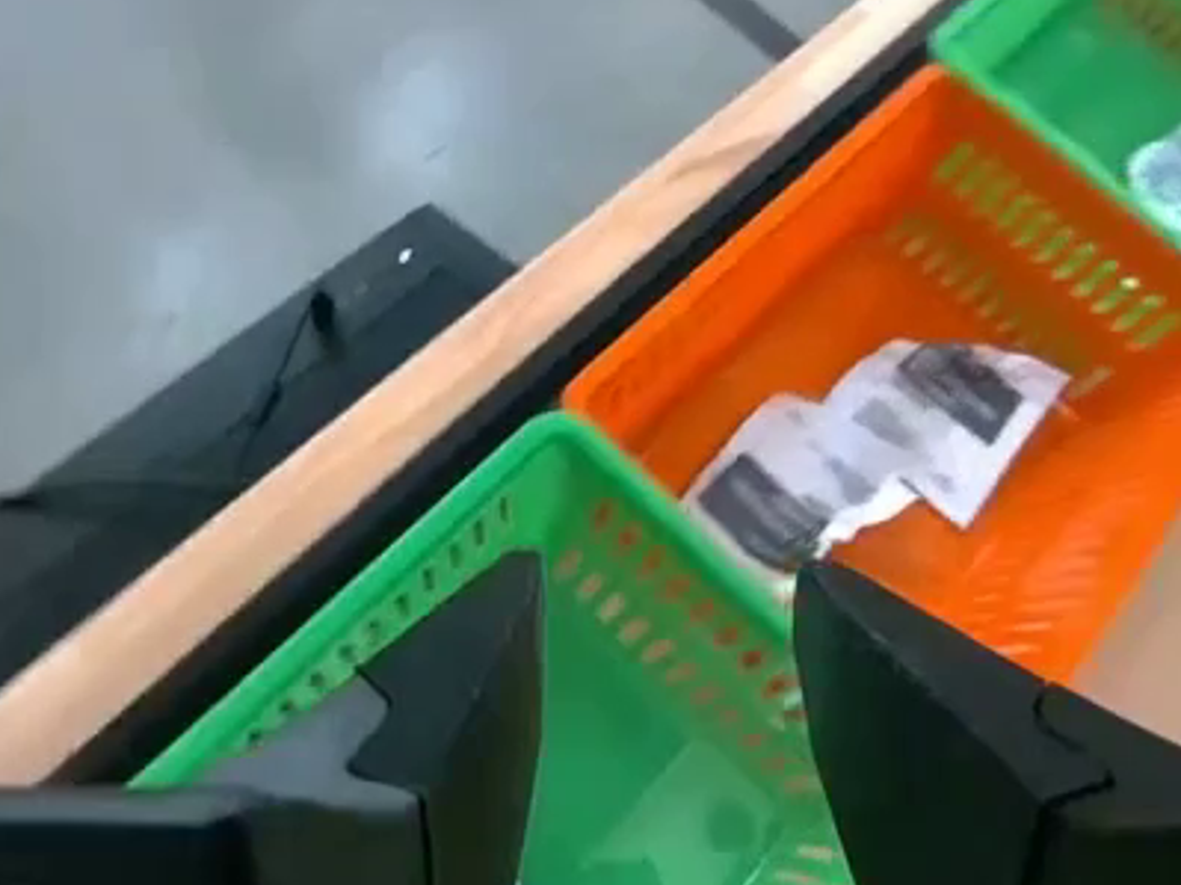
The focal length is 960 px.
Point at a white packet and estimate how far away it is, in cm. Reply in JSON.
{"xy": [954, 398], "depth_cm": 26.9}
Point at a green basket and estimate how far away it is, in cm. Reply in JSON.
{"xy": [685, 862], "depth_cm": 21.3}
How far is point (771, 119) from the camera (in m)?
0.301
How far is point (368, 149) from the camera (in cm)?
130.7
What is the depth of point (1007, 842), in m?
0.064
